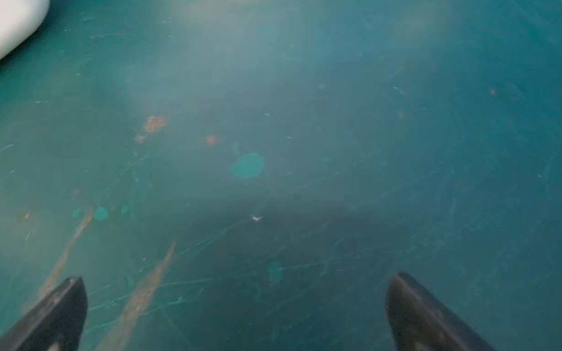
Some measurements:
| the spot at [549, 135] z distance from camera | 0.198 meters |
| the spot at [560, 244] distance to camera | 0.172 meters |
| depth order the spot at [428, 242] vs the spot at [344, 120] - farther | the spot at [344, 120] |
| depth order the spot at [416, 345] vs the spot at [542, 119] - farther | the spot at [542, 119] |
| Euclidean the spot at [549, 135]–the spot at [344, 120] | 0.109 meters |
